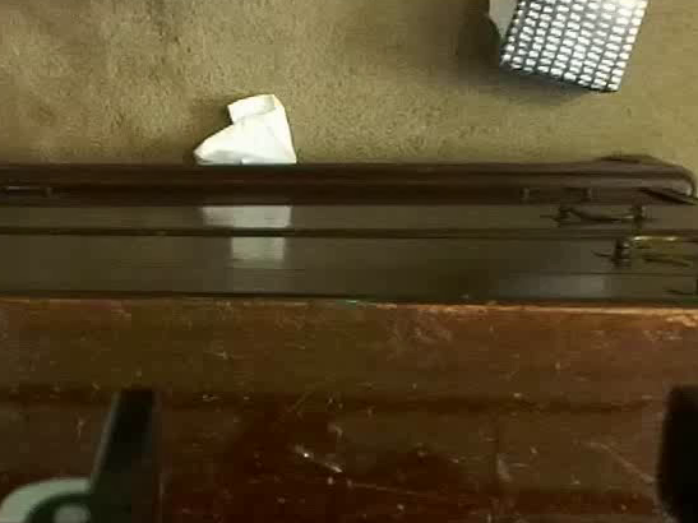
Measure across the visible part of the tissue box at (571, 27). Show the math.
Physical size ≈ 17.2 cm
Opposite edges: (488, 7), (635, 43)
Size in the image = √((635 − 488)² + (43 − 7)²) = 151 px
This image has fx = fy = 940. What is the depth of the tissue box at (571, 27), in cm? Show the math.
Depth = focal length × physical size ÷ size in the image = 940 × 17.2 ÷ 151 = 107.1 cm
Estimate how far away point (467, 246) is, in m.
0.713
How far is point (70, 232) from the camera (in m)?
0.783
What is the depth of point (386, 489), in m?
0.449
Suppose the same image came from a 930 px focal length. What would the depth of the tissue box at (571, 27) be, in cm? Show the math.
Depth = focal length × physical size ÷ size in the image = 930 × 17.2 ÷ 151 = 105.9 cm
